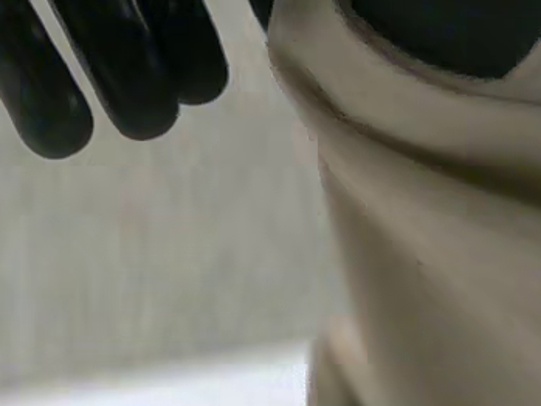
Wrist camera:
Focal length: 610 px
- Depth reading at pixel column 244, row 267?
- Looks like 0.637 m.
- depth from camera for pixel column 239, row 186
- Around 0.634 m.
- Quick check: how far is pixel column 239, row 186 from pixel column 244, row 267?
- Around 0.083 m, point to point.
